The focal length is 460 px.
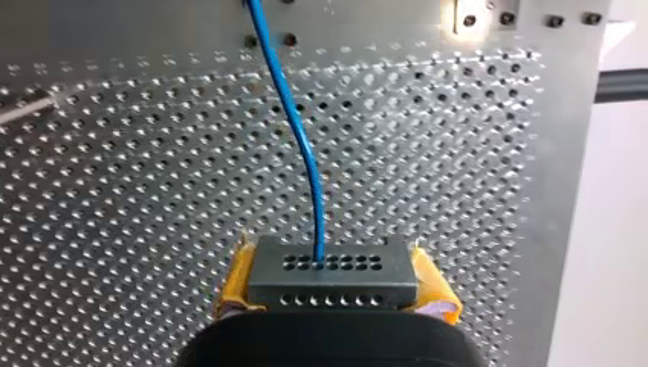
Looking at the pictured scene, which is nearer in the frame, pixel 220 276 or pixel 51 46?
pixel 51 46

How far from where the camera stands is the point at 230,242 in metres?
0.43

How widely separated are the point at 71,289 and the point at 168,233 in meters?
0.11

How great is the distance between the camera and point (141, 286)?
17.44 inches

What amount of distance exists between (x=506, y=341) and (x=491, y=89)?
0.27m

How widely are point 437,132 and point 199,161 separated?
0.21 m

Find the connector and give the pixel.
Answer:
(332, 285)

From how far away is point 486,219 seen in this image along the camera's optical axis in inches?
17.11

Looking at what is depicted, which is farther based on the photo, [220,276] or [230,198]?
[220,276]

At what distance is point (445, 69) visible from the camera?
38.0cm

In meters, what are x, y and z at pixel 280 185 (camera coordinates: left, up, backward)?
(0.041, 0.010, -0.409)

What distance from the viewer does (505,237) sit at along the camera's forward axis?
0.44 meters

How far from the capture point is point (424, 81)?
0.38 m

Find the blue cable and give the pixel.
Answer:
[301,146]

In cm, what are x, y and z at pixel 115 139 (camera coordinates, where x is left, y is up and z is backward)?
(17.6, 4.7, -38.5)

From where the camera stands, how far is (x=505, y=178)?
0.42 metres

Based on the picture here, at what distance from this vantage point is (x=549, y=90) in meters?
0.39

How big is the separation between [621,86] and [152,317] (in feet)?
1.62
